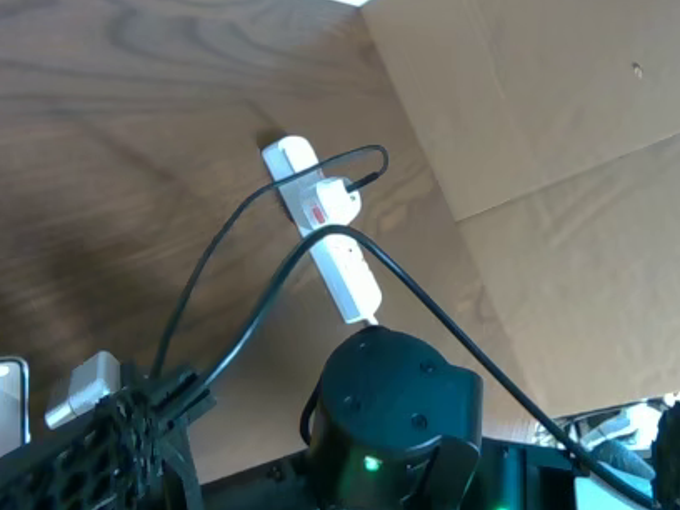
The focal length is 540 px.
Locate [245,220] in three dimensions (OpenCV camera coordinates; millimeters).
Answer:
(-85, -32, 515)

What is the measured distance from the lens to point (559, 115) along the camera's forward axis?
31.95 inches

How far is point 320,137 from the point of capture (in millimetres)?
674

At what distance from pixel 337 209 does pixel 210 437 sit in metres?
0.242

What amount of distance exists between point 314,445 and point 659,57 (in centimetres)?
77.2

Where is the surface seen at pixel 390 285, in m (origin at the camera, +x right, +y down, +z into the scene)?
(0.067, 0.039, 0.689)

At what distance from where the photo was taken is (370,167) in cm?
75.6

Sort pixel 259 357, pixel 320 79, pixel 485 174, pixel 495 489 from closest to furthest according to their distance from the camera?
pixel 495 489 → pixel 259 357 → pixel 320 79 → pixel 485 174

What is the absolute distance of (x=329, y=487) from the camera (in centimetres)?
23.7

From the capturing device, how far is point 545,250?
2.901ft

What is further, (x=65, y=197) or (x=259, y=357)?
(x=259, y=357)

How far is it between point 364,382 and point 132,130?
32.5 cm

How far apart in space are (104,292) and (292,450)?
0.201 meters

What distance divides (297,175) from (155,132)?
0.477 ft

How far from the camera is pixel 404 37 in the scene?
2.932 ft

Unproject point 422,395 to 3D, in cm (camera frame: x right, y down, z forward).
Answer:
(3.3, 5.5, 21.2)

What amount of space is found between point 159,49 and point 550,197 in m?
0.625

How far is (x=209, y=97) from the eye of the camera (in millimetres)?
532

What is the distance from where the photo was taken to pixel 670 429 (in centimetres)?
8.9

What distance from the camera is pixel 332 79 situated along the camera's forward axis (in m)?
0.750

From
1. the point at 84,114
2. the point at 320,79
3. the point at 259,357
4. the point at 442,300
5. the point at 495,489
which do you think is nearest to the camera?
the point at 495,489

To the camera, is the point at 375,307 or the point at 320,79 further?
the point at 320,79
